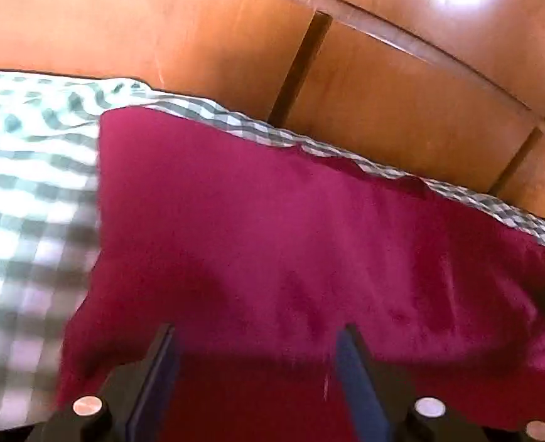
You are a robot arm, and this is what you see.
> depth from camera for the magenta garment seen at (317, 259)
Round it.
about 22 centimeters
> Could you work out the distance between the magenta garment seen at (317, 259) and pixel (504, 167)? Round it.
about 50 centimeters
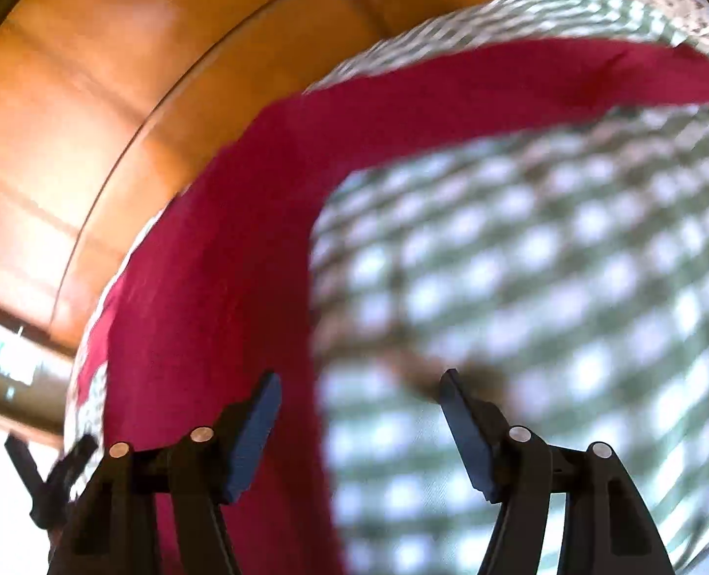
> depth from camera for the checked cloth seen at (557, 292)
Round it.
about 11 centimeters
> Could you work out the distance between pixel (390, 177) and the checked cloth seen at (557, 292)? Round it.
about 13 centimeters
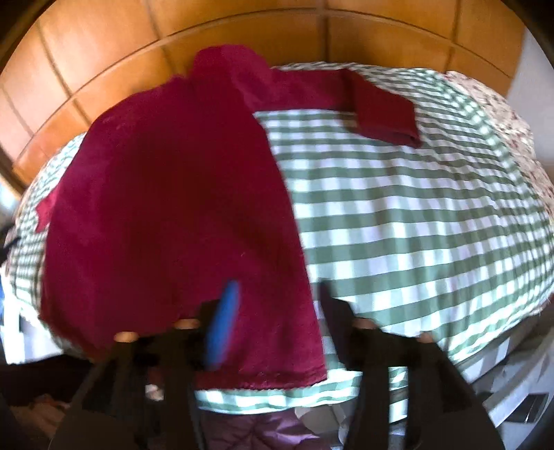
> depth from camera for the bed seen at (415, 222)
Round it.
about 17 centimeters
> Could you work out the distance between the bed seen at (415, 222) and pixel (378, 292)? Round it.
about 8 centimeters
